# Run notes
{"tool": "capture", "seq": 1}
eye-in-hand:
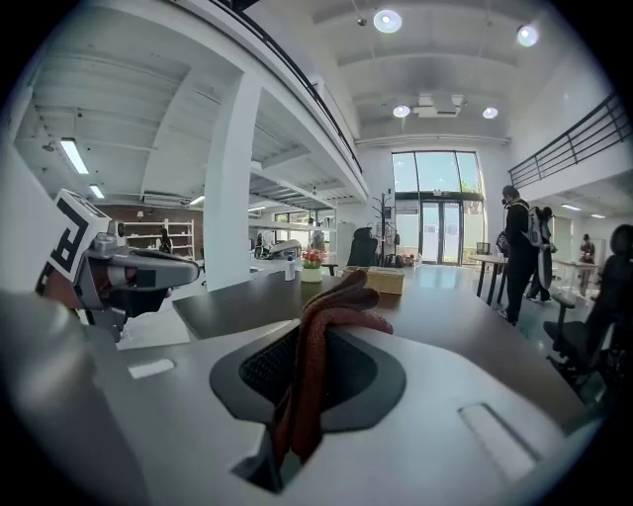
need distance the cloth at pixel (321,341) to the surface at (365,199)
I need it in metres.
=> 5.81m
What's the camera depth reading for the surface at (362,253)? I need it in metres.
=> 1.86m
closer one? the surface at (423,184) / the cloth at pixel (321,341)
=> the cloth at pixel (321,341)
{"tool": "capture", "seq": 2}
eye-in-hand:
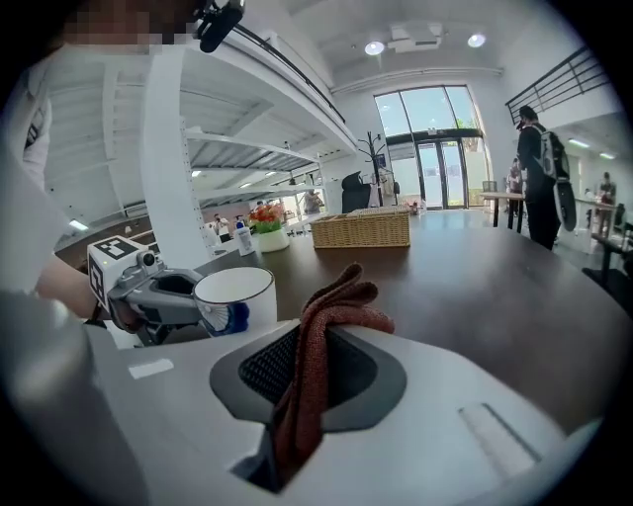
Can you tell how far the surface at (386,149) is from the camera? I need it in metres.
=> 4.19m
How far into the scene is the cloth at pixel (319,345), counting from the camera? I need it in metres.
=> 0.09m
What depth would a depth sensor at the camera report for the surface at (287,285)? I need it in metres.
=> 0.31m
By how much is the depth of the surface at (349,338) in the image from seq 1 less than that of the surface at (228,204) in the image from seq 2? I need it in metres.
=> 1.38m
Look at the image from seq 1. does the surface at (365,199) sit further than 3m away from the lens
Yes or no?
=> yes
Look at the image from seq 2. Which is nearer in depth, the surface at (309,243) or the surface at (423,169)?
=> the surface at (309,243)
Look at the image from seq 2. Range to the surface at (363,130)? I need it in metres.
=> 4.17m
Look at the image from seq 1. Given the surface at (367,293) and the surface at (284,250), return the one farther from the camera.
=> the surface at (284,250)
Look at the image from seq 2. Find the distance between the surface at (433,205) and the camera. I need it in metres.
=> 4.24m
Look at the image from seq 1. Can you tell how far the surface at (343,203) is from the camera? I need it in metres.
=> 5.87m
